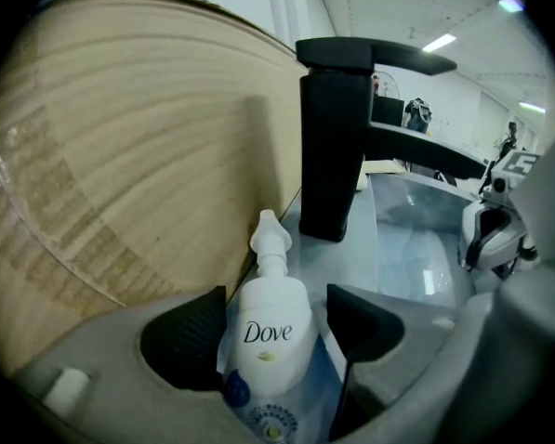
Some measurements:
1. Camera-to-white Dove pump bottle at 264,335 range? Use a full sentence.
The white Dove pump bottle at 264,335 appears at a camera distance of 59 mm.
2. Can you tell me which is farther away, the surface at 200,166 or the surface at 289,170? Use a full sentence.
Between the surface at 200,166 and the surface at 289,170, the one lying at greater depth is the surface at 289,170.
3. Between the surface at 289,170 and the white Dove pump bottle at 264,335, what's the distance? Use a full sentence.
Measured in 3D, the distance from the surface at 289,170 to the white Dove pump bottle at 264,335 is 160 mm.
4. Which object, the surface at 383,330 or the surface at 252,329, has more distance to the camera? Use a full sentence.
From the camera's viewpoint, the farther of the surface at 383,330 and the surface at 252,329 is the surface at 252,329.
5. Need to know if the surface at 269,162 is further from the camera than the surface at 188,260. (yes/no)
yes
